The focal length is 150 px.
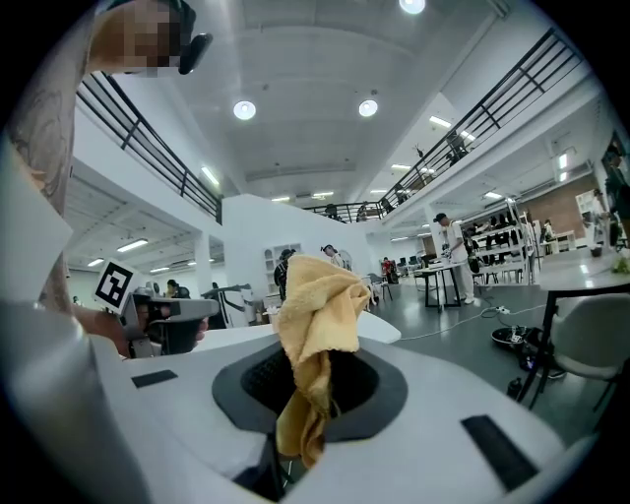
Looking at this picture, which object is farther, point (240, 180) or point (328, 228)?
point (240, 180)

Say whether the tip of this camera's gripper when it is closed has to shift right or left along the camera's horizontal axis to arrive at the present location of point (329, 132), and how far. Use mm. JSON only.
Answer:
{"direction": "right", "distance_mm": 511}

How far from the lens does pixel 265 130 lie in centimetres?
397.4

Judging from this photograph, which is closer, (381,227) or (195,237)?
(195,237)

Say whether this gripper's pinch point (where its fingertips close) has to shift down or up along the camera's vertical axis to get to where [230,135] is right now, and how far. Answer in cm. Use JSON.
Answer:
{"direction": "up", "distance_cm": 412.7}

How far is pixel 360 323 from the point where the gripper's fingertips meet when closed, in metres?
0.819

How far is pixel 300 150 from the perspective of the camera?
17.068ft

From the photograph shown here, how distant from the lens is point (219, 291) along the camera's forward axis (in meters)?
2.588

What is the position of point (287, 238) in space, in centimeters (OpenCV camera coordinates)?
(-72.6, -49.6, 385.8)

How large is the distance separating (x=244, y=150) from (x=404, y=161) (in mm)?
7031

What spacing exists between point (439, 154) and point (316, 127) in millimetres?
4028

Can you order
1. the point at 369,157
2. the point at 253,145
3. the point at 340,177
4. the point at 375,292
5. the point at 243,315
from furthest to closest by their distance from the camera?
the point at 340,177 > the point at 369,157 > the point at 253,145 > the point at 375,292 > the point at 243,315

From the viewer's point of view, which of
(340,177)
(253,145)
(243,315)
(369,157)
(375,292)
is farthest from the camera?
(340,177)

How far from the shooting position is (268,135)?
13.802ft

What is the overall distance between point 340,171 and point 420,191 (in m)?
4.459

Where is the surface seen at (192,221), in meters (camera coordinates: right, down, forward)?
(-2.606, -0.756, 2.581)

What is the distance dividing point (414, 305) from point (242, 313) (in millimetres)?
3612

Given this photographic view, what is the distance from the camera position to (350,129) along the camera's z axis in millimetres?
4368

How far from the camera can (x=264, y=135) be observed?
4156 millimetres

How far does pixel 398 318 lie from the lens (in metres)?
2.428

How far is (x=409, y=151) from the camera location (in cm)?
505.4

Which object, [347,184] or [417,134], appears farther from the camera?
[347,184]

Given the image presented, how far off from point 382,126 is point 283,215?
4.870 meters

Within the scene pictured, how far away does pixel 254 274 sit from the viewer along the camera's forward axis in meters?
3.639

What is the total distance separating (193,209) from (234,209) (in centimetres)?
137.9

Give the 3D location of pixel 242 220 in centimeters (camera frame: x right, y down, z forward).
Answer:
(-203.3, -102.2, 384.8)

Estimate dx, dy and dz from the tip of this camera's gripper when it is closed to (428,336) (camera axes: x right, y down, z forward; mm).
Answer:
(1485, 974, 1424)
